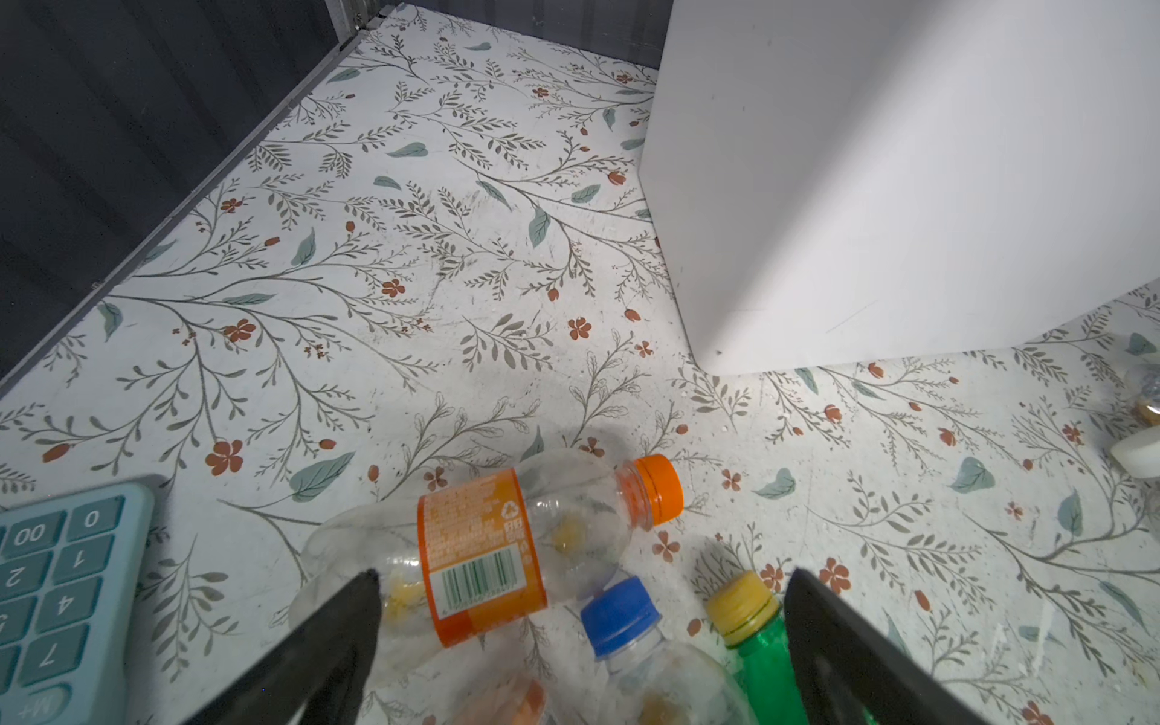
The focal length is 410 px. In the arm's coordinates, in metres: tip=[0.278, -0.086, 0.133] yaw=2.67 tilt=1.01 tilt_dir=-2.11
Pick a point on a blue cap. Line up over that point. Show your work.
Blue cap: at (618, 615)
Spot straight below the gripper: (554, 610)
Gap right in the picture ≈ 0.026 m
Gap up in the picture ≈ -0.002 m
Picture right, in the arm's axes = (cos(yaw), sin(yaw)) = (cos(2.67), sin(2.67)) = (-0.891, 0.454)
Picture up, in the arm's axes = (-sin(yaw), cos(yaw)) = (-0.454, -0.891)
Move = gap right × picture right + gap up × picture up = 0.026 × (-0.891, 0.454) + (-0.002) × (-0.454, -0.891) = (-0.022, 0.014) m
Goal = tip + move = (0.278, -0.086) + (-0.022, 0.014) = (0.256, -0.072) m
Distance to move = √((-0.022)² + 0.014²) = 0.026 m
Lined up before moving (within 0.02 m)? 0.026 ≥ 0.02, so no
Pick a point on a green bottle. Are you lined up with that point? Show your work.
Green bottle: at (743, 608)
Spot straight below the gripper: (554, 610)
Gap right in the picture ≈ 0.086 m
Gap up in the picture ≈ 0.000 m
Picture right, in the arm's axes = (cos(yaw), sin(yaw)) = (cos(2.67), sin(2.67)) = (-0.891, 0.454)
Picture up, in the arm's axes = (-sin(yaw), cos(yaw)) = (-0.454, -0.891)
Move = gap right × picture right + gap up × picture up = 0.086 × (-0.891, 0.454) + 0.000 × (-0.454, -0.891) = (-0.077, 0.039) m
Goal = tip + move = (0.278, -0.086) + (-0.077, 0.039) = (0.201, -0.047) m
Distance to move = √((-0.077)² + 0.039²) = 0.086 m
Lined up (within 0.02 m)? 0.086 ≥ 0.02, so no
